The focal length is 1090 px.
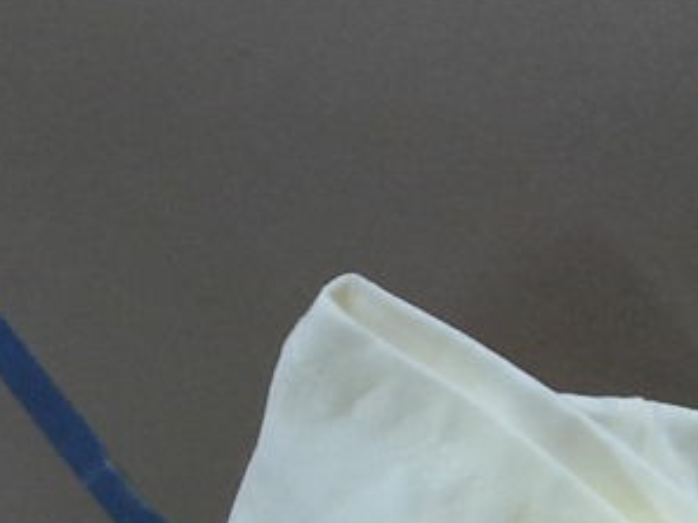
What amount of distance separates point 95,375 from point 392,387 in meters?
0.080

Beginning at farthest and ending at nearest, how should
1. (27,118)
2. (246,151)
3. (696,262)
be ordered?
(27,118) → (246,151) → (696,262)

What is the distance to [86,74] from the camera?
0.849 feet

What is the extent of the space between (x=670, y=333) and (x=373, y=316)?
0.058m

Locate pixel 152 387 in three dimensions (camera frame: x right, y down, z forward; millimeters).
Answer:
(-44, 29, 249)

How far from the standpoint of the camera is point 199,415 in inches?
9.64

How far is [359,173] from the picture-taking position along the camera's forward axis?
23.4cm

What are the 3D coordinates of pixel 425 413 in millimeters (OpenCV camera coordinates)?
(15, 29, 207)

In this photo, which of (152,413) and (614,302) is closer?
(614,302)

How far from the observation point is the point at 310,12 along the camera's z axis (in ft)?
0.787

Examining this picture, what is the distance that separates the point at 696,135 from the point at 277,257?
92 millimetres

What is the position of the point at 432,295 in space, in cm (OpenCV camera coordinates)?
(1.7, 0.7, 22.7)

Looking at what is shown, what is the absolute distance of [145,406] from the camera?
25.0 centimetres

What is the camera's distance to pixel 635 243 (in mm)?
213

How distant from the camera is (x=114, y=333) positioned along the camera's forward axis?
0.253m

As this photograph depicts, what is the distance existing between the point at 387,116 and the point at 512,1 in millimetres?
35

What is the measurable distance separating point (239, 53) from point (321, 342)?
0.236 ft

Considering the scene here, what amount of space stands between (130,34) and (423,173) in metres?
0.077

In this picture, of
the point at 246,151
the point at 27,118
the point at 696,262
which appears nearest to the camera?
the point at 696,262

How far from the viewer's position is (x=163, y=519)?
24.6cm

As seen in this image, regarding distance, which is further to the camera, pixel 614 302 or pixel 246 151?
pixel 246 151

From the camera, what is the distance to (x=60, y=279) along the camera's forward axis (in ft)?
0.850

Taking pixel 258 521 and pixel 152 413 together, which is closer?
pixel 258 521
